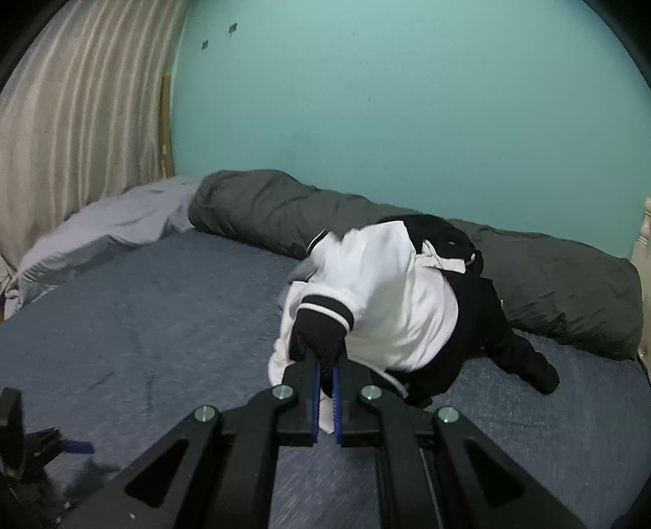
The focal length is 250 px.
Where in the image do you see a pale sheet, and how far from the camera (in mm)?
(114, 228), 720 mm

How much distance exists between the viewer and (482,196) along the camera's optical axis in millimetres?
728

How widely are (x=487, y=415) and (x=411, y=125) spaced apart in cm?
91.1

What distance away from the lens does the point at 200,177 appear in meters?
1.36

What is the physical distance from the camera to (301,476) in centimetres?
25.5

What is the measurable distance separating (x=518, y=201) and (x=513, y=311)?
0.43 m

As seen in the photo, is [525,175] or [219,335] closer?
[219,335]

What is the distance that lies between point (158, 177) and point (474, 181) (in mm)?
1944

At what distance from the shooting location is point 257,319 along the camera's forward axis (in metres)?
0.54

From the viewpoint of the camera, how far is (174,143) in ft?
4.51

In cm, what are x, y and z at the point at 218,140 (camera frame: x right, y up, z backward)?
(-61.3, 80.0, -118.2)

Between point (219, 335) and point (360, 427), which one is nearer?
point (360, 427)

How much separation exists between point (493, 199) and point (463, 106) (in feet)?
1.16

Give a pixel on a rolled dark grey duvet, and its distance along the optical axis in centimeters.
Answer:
[285, 211], 79.0 centimeters

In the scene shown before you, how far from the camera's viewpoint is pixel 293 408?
2.85 inches

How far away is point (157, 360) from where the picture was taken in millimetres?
389

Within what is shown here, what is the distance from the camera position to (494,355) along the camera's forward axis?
45.7cm

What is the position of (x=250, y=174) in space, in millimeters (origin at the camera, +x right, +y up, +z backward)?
(-296, 420, -908)

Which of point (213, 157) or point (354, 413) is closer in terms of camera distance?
point (354, 413)
